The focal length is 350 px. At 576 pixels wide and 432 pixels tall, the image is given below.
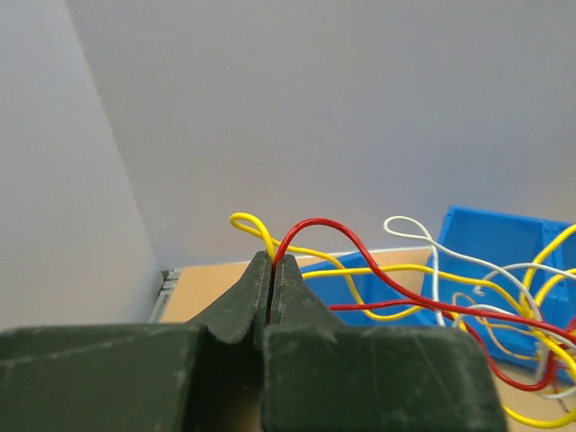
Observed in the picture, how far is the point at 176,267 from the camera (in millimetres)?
747

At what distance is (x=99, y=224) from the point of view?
53.7 cm

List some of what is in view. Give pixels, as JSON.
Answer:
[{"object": "white strand", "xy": [415, 226]}]

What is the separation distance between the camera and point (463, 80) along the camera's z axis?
562 millimetres

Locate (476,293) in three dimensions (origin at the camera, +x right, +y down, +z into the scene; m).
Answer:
(0.294, 0.115, 0.553)

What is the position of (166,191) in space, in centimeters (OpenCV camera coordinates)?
(-23.2, -5.6, 65.6)

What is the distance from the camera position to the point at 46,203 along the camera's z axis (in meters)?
0.427

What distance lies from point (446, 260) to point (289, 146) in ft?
1.184

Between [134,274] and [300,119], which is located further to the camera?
[134,274]

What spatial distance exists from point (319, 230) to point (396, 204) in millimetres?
158

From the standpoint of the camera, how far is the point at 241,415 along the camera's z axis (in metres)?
0.063

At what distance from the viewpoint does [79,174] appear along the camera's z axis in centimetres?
49.7

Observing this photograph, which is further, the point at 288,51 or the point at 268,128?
the point at 268,128

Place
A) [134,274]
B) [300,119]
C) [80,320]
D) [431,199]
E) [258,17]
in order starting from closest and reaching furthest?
[80,320] < [258,17] < [300,119] < [134,274] < [431,199]

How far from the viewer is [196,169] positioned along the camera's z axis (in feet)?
2.082

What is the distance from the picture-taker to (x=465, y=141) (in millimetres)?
615

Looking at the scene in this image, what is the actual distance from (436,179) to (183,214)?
484mm

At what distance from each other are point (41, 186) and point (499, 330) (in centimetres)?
60.1
